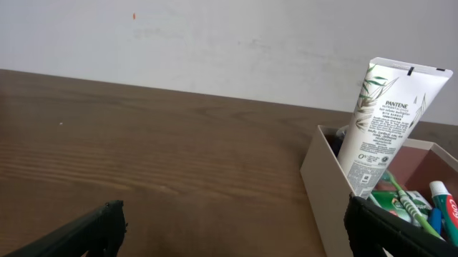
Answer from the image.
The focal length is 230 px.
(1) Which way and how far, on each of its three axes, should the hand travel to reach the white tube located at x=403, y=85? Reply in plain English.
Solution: You'd move 17.0 centimeters to the right, 1.1 centimeters up and 15.2 centimeters forward.
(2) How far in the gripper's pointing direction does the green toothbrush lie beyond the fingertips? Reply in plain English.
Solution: About 16.0 centimeters, forward only.
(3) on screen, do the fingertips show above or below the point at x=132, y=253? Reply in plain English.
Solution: The fingertips appear above the point at x=132, y=253 in the shot.
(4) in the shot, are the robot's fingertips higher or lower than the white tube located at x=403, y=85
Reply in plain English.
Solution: The robot's fingertips are lower in the shot.
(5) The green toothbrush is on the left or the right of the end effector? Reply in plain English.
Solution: right
